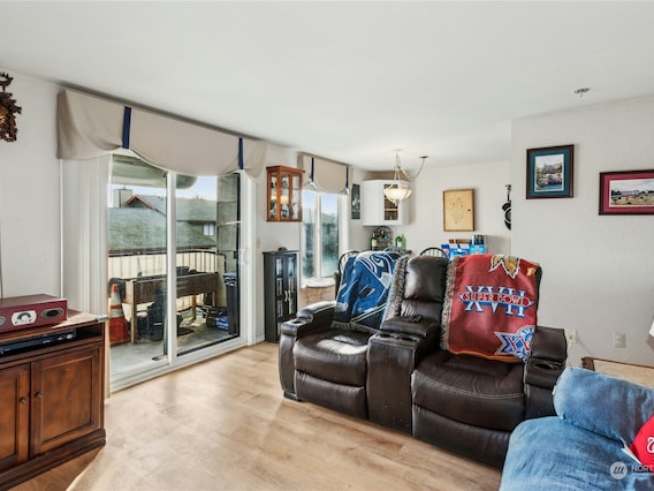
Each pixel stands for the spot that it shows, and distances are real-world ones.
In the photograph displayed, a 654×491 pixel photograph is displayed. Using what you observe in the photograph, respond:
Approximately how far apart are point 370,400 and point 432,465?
53 centimetres

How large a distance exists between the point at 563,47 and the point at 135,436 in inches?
142

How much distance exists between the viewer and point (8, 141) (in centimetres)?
241

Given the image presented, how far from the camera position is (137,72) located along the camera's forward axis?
248 centimetres

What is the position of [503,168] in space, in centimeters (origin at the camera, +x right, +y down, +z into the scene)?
(276, -120, 572)

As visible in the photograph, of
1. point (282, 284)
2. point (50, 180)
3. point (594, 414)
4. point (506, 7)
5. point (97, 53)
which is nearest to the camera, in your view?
point (594, 414)

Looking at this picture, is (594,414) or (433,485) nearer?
(594,414)

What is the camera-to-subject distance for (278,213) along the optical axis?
4.46m

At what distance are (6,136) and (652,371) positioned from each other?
13.7 feet

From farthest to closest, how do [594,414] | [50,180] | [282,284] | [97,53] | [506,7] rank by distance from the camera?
1. [282,284]
2. [50,180]
3. [97,53]
4. [506,7]
5. [594,414]

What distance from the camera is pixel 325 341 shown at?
111 inches

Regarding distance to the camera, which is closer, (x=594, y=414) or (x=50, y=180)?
(x=594, y=414)

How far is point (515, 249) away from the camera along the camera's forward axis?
3700 millimetres

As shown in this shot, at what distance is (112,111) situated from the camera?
2861mm

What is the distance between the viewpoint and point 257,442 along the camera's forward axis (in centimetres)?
231

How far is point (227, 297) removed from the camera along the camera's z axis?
4.25 m

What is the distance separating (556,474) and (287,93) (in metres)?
2.78

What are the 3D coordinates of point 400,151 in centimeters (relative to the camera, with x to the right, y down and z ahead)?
(101, -129, 504)

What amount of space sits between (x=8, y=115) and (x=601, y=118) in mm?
4599

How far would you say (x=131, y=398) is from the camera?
2.92 m

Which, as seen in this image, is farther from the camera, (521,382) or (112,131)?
(112,131)

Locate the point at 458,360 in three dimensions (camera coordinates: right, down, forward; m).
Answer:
(0.87, 0.76, 2.41)

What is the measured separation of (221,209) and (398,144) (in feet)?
7.63
